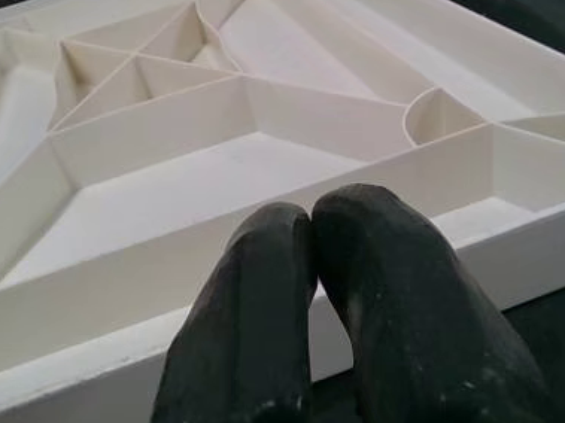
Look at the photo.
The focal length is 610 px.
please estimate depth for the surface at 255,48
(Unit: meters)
I'd say 0.408 m.
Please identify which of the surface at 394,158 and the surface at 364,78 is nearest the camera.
The surface at 394,158 is nearer the lens.
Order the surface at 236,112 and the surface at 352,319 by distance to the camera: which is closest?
The surface at 352,319, by the look of it.
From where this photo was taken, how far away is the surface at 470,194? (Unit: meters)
I'd estimate 0.214 m.
